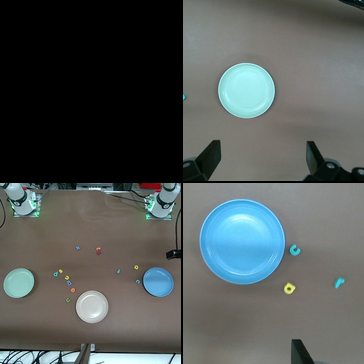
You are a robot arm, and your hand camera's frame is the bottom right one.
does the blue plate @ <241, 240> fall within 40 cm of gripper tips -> yes
